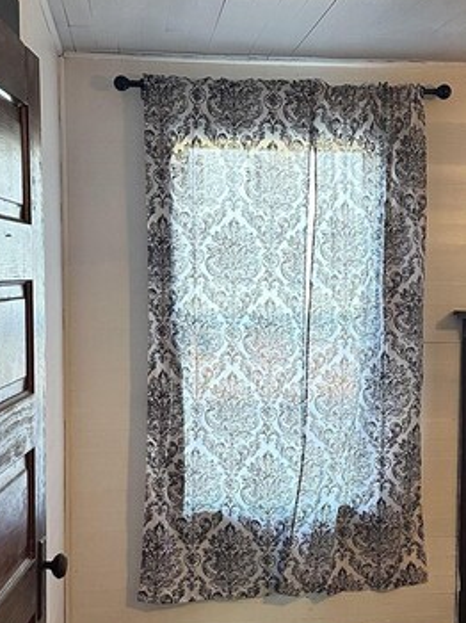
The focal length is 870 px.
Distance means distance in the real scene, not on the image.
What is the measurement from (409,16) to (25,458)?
6.78ft

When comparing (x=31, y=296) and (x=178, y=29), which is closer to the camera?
(x=31, y=296)

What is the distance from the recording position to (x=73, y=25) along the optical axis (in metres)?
3.26

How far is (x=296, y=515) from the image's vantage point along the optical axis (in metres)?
3.63

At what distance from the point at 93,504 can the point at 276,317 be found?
3.60ft

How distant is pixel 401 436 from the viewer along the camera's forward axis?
3.65 m

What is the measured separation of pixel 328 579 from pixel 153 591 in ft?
2.43

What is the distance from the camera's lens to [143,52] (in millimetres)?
3635

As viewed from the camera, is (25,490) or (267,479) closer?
(25,490)

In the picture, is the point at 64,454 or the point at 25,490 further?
the point at 64,454

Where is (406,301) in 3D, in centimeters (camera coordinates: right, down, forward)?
(74, -4, 363)

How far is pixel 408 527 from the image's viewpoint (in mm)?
3677

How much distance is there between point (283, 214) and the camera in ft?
11.8

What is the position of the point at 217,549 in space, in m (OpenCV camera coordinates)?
(-0.06, 1.01, 3.64)

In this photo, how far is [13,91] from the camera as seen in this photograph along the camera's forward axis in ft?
5.92

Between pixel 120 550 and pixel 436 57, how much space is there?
2469 millimetres

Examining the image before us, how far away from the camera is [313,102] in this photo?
3.60 metres

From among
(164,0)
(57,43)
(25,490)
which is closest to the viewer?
(25,490)

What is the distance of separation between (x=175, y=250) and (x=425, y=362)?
1.18 metres

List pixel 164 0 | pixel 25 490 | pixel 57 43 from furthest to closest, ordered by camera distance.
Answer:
pixel 57 43 → pixel 164 0 → pixel 25 490

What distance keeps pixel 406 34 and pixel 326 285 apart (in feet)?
3.36

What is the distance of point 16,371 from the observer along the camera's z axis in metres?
1.82

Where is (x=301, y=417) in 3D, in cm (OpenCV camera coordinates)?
(29, 45, 362)
